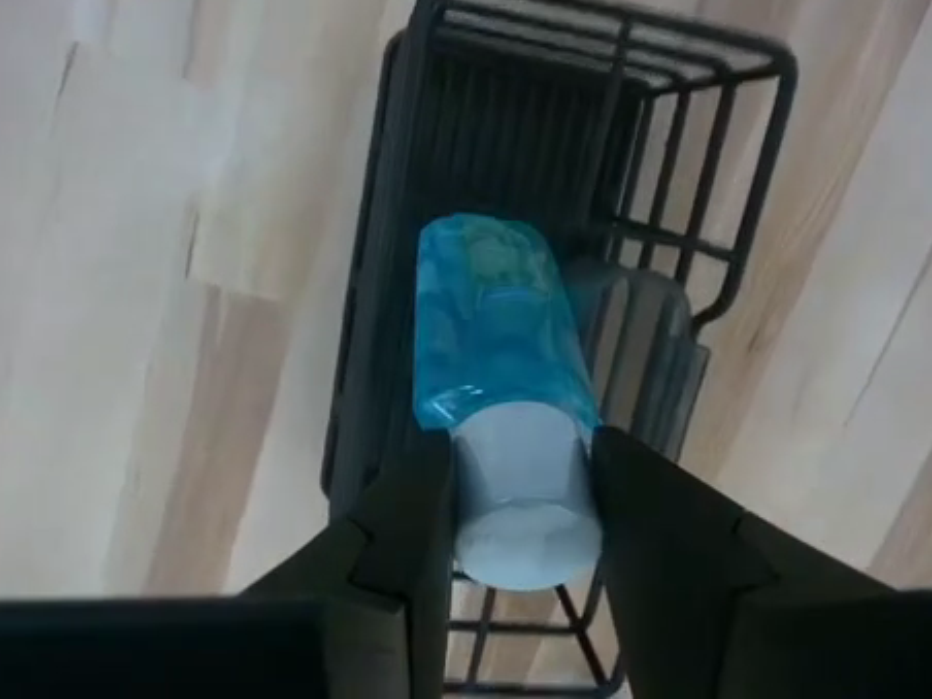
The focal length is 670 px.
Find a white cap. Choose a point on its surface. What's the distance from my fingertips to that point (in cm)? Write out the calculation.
Where the fingertips would meet: at (528, 451), depth ≈ 11.0 cm
White cap: at (528, 522), depth ≈ 9.3 cm
Forward = object depth − fingertip depth = 9.3 − 11.0 = -1.7 cm
Right of the fingertips ≈ -0.1 cm
Down from the fingertips ≈ 0.7 cm
Distance = √(forward² + right² + down²) = √((-1.7)² + (-0.1)² + 0.7²) = 1.8 cm
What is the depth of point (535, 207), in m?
0.23
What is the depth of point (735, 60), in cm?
22.3
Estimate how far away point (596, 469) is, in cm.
9.5
